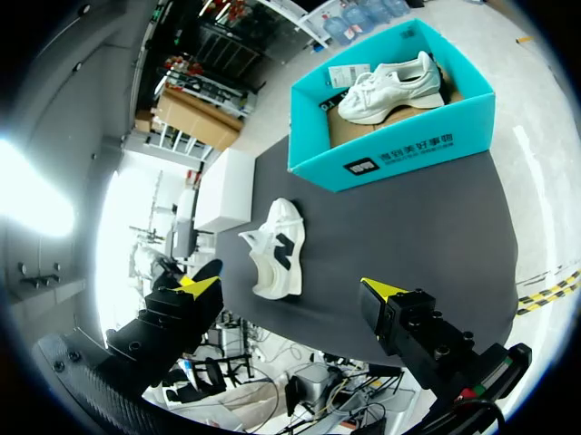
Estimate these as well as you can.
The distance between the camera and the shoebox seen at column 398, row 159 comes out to 30 cm.
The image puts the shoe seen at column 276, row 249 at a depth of 49 cm.
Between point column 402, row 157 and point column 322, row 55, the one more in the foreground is point column 402, row 157.
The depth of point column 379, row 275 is 35 cm.
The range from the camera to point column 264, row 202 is 72 cm.
